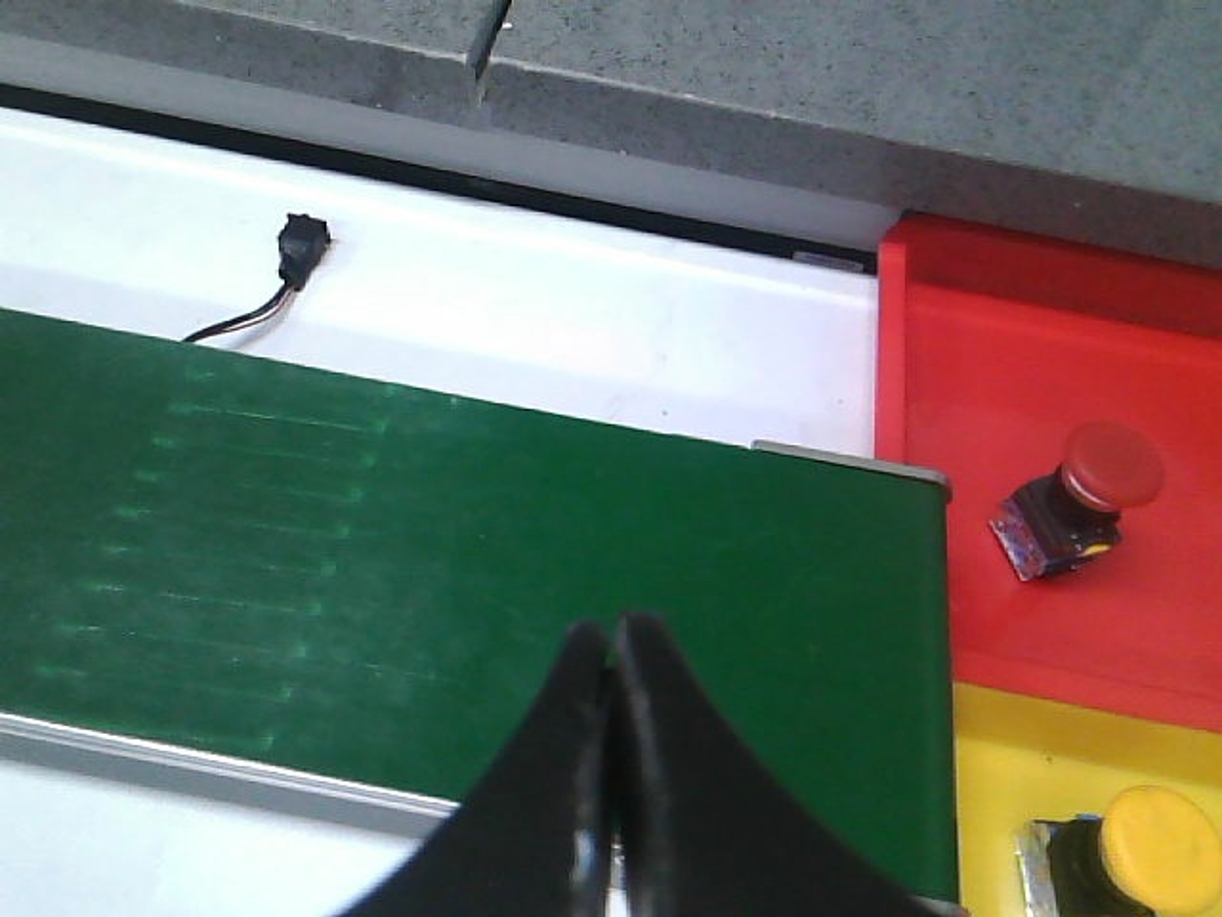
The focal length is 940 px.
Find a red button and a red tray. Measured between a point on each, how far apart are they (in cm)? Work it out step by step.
Red button: pixel (1114, 467), depth ≈ 36.8 cm
Red tray: pixel (1016, 339), depth ≈ 50.2 cm
Offset across the image ≈ 6.7 cm
Depth offset = 50.2 − 36.8 = 13.4 cm
Straight-line distance = √(offset across the image² + depth offset²) = √(6.7² + 13.4²) = 15.0 cm
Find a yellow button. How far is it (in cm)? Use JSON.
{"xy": [1159, 845], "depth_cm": 29.2}
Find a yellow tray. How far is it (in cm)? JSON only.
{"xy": [1033, 759], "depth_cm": 37.9}
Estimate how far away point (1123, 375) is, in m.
0.49
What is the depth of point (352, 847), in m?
0.34
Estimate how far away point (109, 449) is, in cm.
34.2
